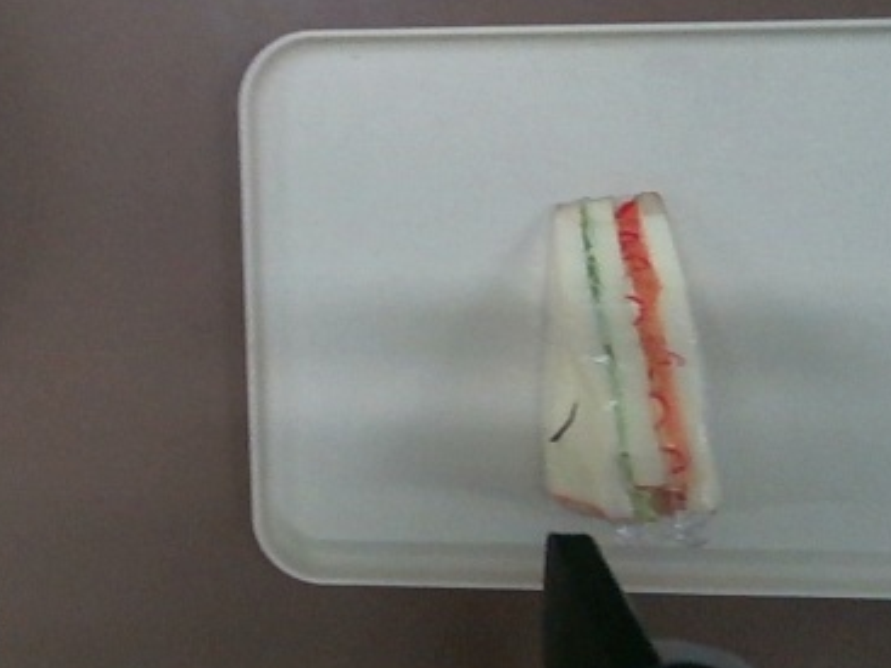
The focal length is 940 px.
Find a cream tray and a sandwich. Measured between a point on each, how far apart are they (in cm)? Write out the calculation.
Cream tray: at (387, 253), depth ≈ 44.5 cm
Sandwich: at (630, 363), depth ≈ 42.0 cm
Difference in the image plane ≈ 11.8 cm
Depth difference = 44.5 - 42.0 = 2.5 cm
Distance = √(difference in the image plane² + depth difference²) = √(11.8² + 2.5²) = 12.1 cm
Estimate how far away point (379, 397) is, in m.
0.456
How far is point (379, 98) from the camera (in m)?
0.434
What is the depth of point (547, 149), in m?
0.431
